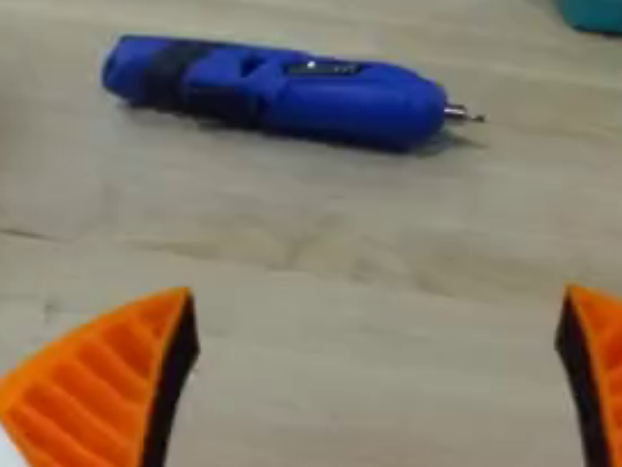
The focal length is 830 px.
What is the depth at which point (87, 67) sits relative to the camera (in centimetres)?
47.2

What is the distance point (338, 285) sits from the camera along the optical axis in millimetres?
379

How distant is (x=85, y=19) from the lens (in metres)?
0.496

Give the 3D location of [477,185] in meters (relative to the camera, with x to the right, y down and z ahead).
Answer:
(0.083, -0.024, 0.415)

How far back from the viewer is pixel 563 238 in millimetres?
393

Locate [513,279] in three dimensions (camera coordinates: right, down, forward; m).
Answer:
(0.093, 0.021, 0.379)

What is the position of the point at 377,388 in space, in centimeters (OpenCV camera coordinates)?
(2.8, 6.5, 34.5)

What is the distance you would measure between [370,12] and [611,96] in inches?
5.91

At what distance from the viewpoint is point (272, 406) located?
1.120 ft

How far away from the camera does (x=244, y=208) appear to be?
0.408 metres

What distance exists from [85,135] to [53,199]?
4.4 centimetres

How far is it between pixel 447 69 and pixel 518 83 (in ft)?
0.131

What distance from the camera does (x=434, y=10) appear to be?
0.505 metres

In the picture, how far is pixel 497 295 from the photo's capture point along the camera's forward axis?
1.223 ft

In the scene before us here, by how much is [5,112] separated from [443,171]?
23.1 centimetres

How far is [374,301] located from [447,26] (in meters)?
0.202

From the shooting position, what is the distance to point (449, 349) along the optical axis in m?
0.356

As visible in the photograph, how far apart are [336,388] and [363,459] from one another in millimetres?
33
